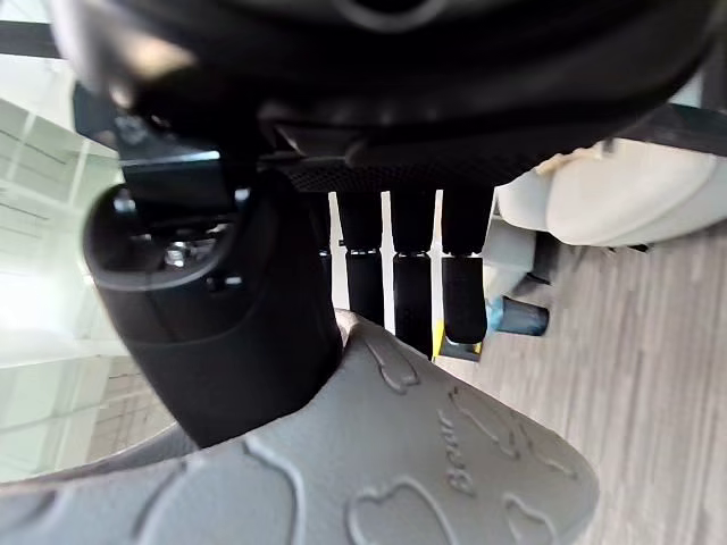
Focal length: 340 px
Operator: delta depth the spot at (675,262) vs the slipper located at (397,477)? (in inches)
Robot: About 37.8 in further away.
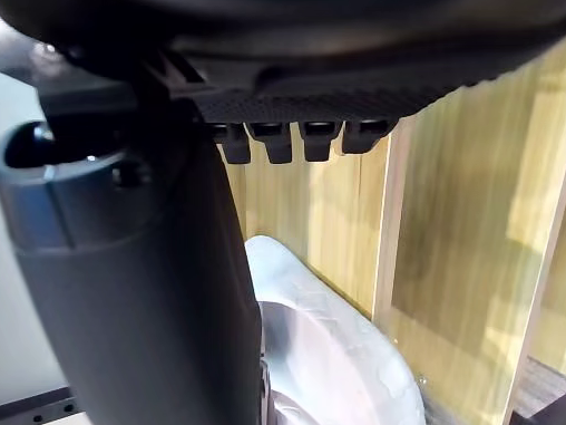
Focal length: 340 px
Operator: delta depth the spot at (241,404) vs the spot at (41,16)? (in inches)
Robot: About 1.1 in further away.
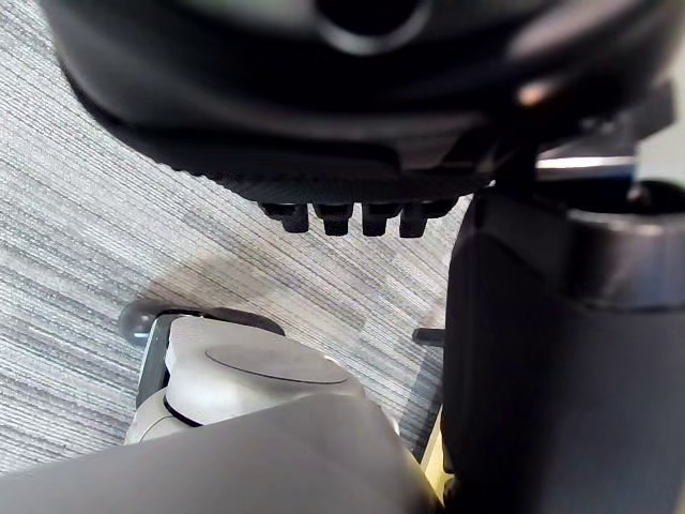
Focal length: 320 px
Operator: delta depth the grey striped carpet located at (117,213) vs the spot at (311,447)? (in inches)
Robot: About 11.3 in further away.
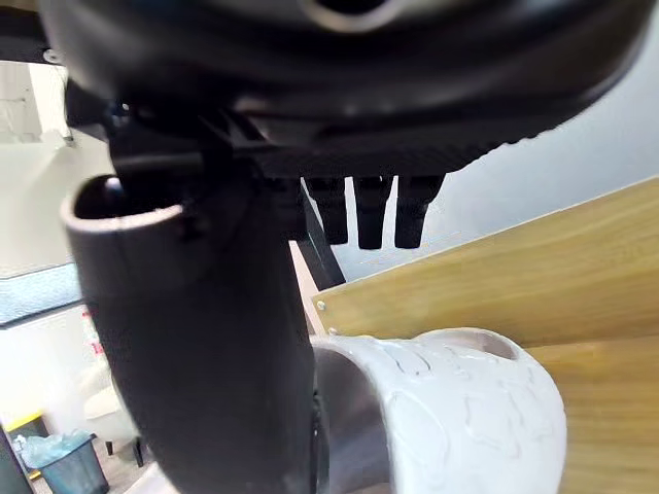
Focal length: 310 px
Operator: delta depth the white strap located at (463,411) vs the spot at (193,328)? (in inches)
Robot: About 1.3 in further away.
